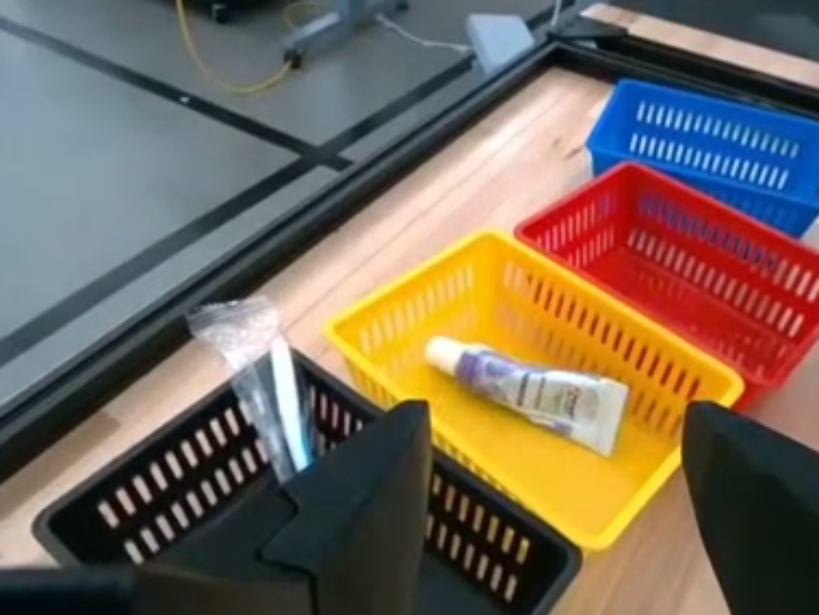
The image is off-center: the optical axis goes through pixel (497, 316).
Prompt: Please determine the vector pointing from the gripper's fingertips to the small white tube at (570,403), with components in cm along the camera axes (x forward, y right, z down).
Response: 21.6, 2.4, 2.2

